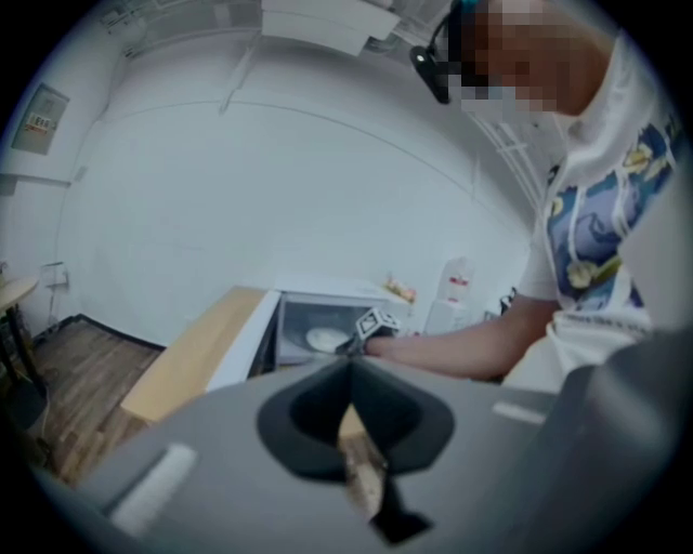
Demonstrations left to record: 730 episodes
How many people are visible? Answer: There is one person visible.
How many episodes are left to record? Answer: There are 730 episodes left to record.
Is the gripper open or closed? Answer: Closed, or nearly so.
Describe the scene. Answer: A person in a white T-shirt with a colourful print leans in from the right, wearing a device on their head, and reaches toward an open white box-like appliance with a pale round item inside. The room has plain white walls and a wood-look floor, with a light wooden surface beside the appliance. Dark gripper fingers are in the foreground.
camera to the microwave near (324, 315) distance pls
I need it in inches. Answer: The depth of the microwave near (324, 315) is 30.1 in.
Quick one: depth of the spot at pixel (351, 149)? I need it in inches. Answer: The camera is separated from the spot at pixel (351, 149) by 42.2 in.
